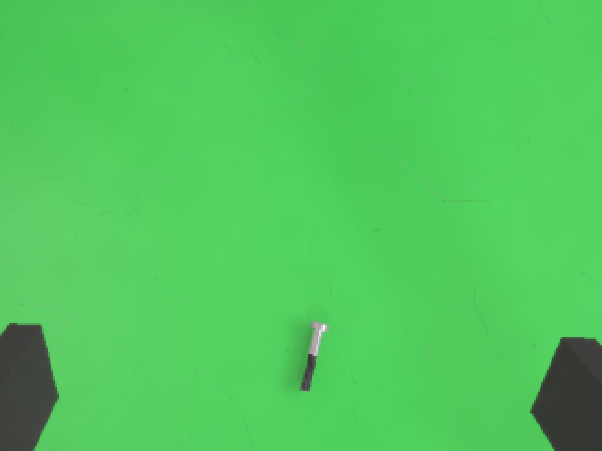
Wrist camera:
Guess how far the bolt @ (312, 352) is from the lens. I need it in mm. Answer in a sentence.
=> I'd estimate 354 millimeters.
Does the camera see the point at (325, 444) from a shorter distance than the point at (142, 59)? Return a boolean.
=> true
Guess how far the point at (399, 435) is from the lens. I need it in mm. Tell me briefly.
=> 346 millimeters from the camera.
Distance of the point at (494, 285) from the lens (mm)? Tell me briefly.
=> Around 363 millimeters.
Distance of the point at (122, 369) from camera < 200 millimeters? Return a boolean.
=> false
Depth to the point at (270, 125), please. I need it in mm. Answer in a sentence.
=> It's roughly 413 millimeters from the lens.
